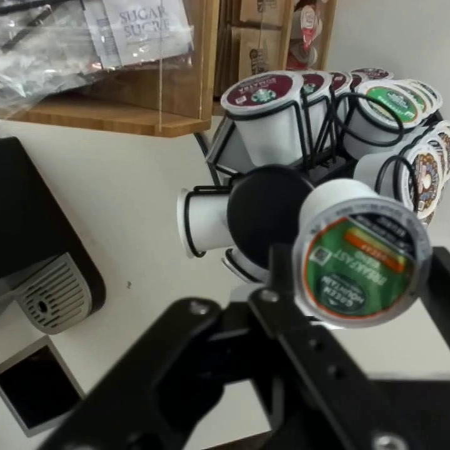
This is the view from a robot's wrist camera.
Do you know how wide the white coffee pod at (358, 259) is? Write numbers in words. five centimetres
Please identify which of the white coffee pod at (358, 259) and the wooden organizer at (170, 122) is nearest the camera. the white coffee pod
